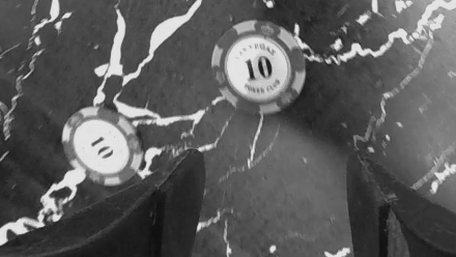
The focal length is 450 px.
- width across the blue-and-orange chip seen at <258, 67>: 40 mm
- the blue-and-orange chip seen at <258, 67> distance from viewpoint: 189 mm
